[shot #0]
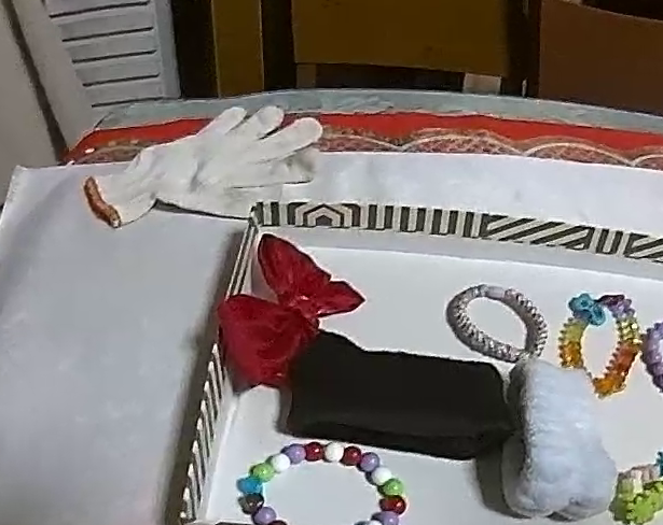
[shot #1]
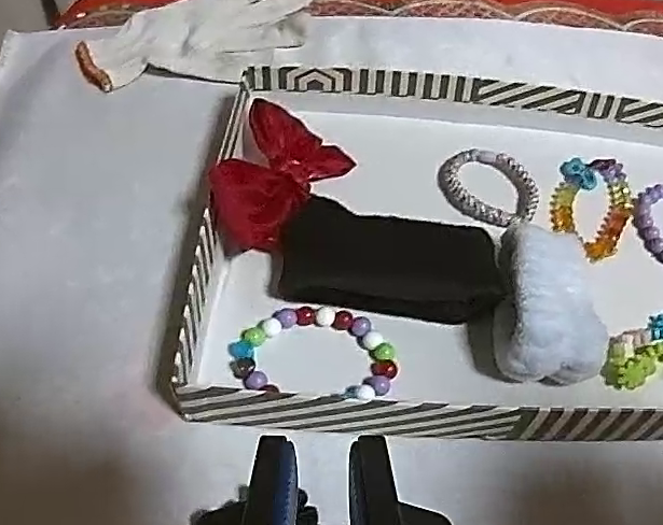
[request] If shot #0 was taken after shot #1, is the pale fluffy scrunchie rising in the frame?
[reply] no
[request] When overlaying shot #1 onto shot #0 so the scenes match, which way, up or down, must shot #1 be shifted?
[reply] down
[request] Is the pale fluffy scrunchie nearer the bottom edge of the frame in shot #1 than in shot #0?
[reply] no
